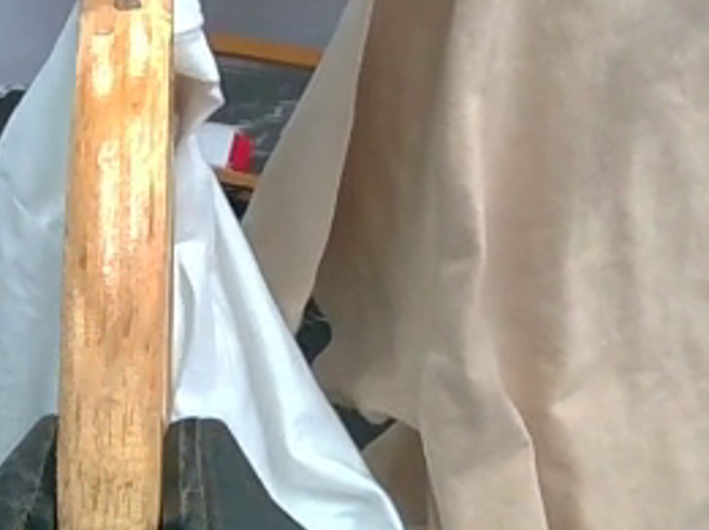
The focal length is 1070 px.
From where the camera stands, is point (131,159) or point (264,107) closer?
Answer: point (131,159)
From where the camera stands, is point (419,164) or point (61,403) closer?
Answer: point (61,403)
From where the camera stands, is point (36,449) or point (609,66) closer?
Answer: point (36,449)
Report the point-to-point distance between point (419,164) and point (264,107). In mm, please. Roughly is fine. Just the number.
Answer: 476
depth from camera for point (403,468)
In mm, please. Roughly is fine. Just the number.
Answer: 439
